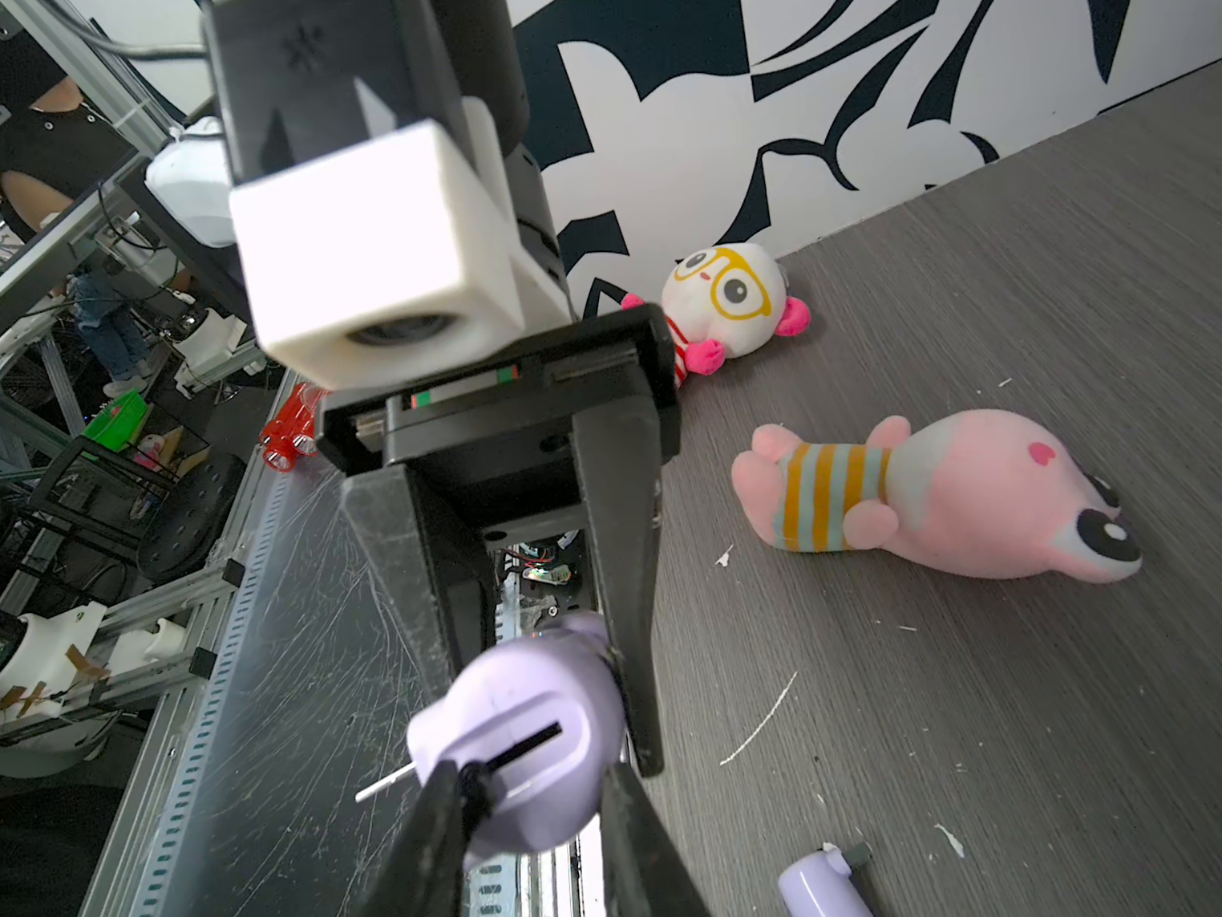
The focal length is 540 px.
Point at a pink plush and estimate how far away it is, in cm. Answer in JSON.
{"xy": [971, 496], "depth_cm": 30.2}
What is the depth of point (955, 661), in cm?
33.6
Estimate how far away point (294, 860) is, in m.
0.469
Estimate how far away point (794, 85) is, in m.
0.542
